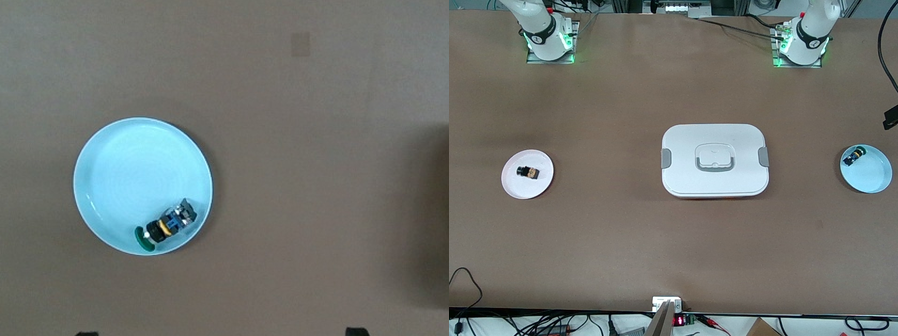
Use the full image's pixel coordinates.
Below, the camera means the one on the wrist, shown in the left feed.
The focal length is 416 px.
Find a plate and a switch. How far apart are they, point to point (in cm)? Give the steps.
Plate: pixel (130, 173), depth ≈ 55.6 cm
Switch: pixel (168, 225), depth ≈ 52.7 cm
Gap across the image ≈ 8.8 cm
Depth gap = 55.6 - 52.7 = 2.9 cm
Straight-line distance = sqrt(gap across the image^2 + depth gap^2) = sqrt(8.8^2 + 2.9^2) = 9.3 cm
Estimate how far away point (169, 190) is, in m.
0.558
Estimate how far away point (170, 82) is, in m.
0.538
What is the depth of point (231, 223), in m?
0.566
